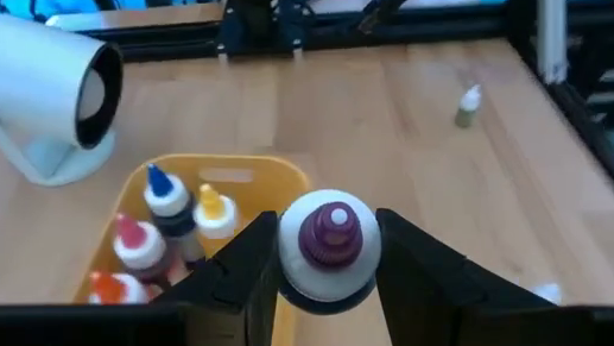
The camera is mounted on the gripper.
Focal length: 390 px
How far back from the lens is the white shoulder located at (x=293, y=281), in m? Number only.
0.09

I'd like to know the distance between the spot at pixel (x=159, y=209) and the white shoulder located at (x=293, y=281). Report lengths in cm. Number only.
20

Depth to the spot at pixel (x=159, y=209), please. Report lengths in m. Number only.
0.26

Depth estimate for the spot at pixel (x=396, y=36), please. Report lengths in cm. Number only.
55

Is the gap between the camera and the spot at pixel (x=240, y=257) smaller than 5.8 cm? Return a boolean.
false

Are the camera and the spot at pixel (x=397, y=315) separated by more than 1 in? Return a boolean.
true

